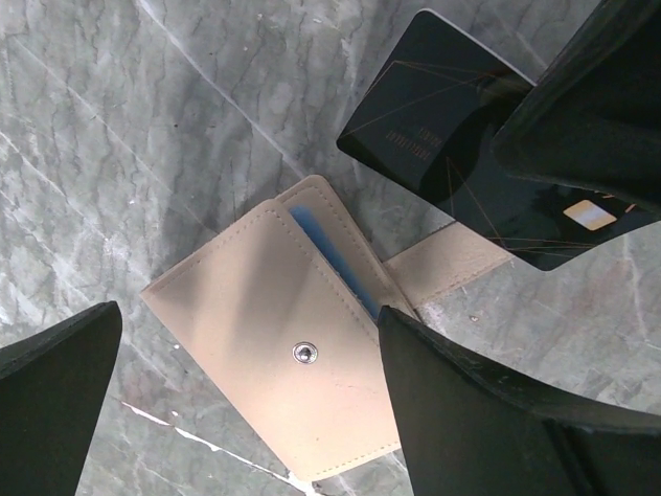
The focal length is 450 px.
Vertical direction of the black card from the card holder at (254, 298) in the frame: up
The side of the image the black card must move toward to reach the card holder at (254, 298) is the left.
